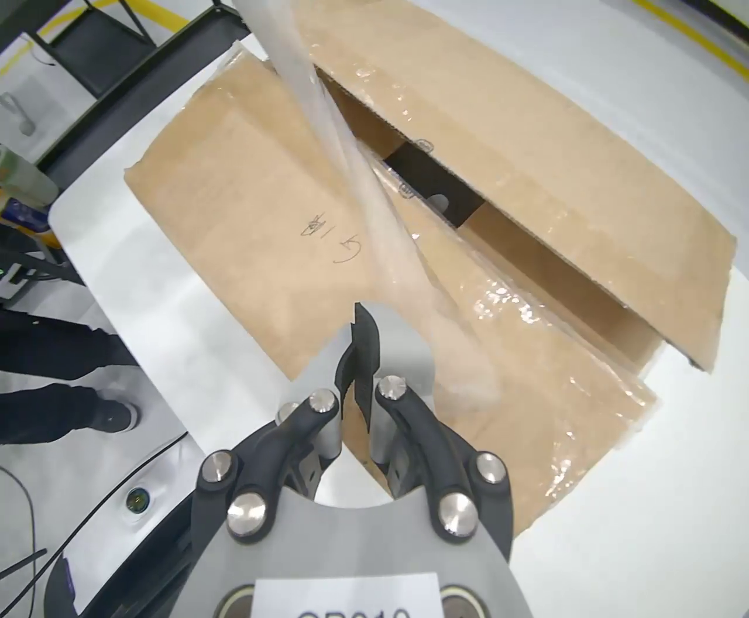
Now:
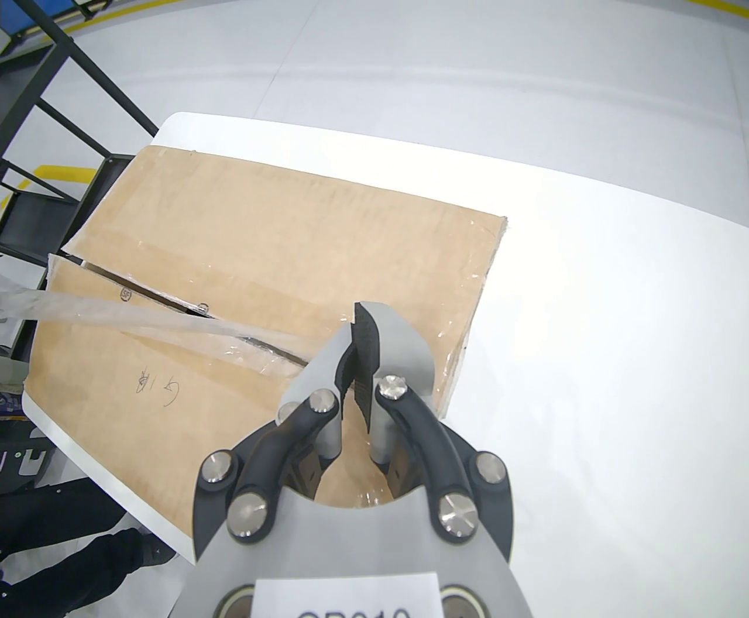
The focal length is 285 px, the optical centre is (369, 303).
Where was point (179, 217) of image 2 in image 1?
[406, 73]
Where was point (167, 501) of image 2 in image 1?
[301, 364]
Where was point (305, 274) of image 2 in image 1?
[551, 195]
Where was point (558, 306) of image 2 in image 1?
hidden
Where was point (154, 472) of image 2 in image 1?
[294, 327]
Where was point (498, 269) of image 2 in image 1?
hidden
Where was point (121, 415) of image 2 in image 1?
[270, 252]
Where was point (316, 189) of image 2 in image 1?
[567, 119]
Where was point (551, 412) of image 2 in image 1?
hidden
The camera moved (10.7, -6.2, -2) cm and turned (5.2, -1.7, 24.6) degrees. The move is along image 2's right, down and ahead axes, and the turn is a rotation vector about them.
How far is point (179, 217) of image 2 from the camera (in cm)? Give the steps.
Match in image 1: (406, 73)
Lens distortion: too large to triangulate
Depth by eye: about 19.9 cm
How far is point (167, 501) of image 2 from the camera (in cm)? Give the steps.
Match in image 1: (301, 364)
Lens distortion: too large to triangulate
Depth by eye: about 15.9 cm
